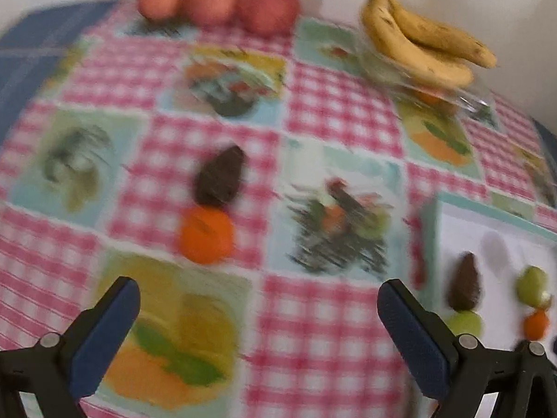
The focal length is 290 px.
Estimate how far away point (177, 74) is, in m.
0.275
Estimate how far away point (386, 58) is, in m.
0.249
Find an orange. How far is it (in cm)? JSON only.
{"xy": [206, 232], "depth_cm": 17.6}
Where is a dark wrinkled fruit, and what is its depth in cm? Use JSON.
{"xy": [216, 185], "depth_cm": 19.3}
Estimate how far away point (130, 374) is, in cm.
15.3
